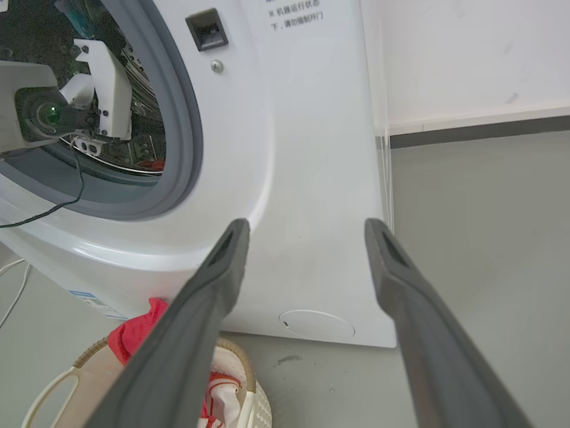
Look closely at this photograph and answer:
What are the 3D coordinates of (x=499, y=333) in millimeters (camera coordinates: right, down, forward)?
(332, 186, 426)

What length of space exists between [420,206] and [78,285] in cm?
71.9

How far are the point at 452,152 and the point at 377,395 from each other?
62.8 cm

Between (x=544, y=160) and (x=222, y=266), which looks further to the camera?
(x=544, y=160)

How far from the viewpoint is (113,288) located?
1.676 feet

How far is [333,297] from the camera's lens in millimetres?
365

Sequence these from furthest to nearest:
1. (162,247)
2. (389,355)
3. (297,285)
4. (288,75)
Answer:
(389,355), (162,247), (297,285), (288,75)

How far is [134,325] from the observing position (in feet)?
1.446

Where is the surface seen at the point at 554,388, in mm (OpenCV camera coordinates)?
(362, 236, 355)

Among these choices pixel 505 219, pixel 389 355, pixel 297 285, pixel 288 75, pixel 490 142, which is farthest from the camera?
pixel 490 142

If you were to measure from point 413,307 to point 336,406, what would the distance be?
17.66 inches

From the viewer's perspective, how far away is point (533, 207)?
1.823 ft

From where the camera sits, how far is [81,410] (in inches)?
17.00

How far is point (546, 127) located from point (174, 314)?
94.8 cm

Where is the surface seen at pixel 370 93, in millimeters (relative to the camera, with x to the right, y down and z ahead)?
(53, -76, 178)

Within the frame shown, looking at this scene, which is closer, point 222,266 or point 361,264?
point 222,266

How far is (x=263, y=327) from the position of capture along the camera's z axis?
492 mm

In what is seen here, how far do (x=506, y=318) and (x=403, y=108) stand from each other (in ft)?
1.839

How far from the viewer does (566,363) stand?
368mm

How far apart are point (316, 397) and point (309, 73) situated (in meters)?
0.463

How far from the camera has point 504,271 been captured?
0.489 meters

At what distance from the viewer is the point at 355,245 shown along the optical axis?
0.282 m

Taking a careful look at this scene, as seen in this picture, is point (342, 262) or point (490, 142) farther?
point (490, 142)
